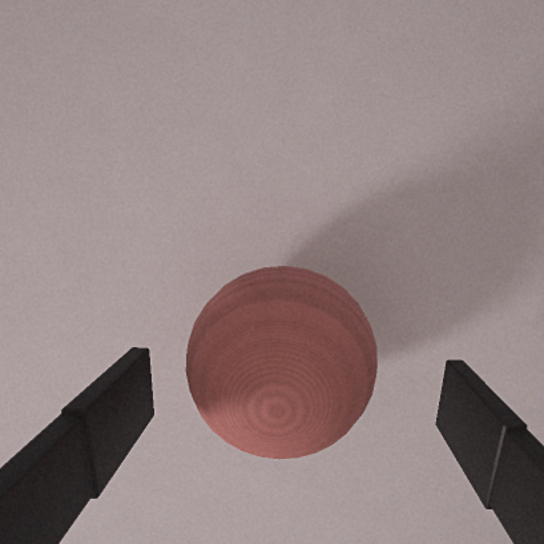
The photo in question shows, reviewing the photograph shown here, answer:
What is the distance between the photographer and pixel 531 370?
0.15 m

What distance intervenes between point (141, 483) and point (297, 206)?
0.520 ft

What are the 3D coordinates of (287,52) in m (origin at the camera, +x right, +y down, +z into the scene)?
(0.006, -0.078, 0.141)

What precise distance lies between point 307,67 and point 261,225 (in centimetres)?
6.0

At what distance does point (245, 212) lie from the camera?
15.4 cm

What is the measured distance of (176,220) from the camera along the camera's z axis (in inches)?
6.19

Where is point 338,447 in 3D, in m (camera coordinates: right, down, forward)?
(0.033, 0.087, 0.172)

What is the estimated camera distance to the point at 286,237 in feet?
0.51

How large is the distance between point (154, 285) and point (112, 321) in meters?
0.03

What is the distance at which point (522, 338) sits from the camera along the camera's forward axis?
6.01 inches

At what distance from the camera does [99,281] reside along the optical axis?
16.6 cm

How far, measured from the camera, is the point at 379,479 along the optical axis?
0.17 m

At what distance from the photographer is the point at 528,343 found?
0.502 ft

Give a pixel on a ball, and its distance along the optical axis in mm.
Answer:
(281, 362), 97 mm
